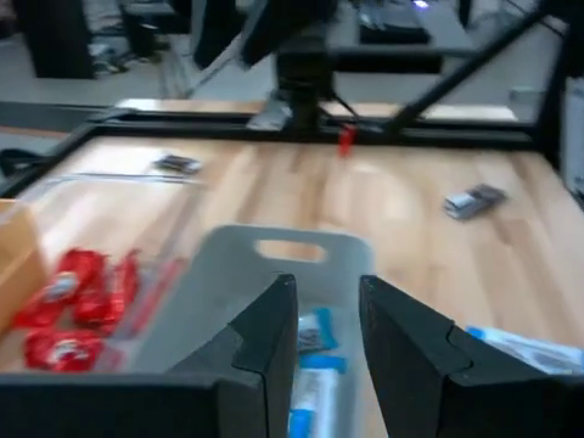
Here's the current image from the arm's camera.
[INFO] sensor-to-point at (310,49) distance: 0.546 m
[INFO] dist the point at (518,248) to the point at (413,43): 0.617 m
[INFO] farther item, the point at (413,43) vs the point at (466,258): the point at (413,43)
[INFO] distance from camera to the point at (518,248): 0.412 m
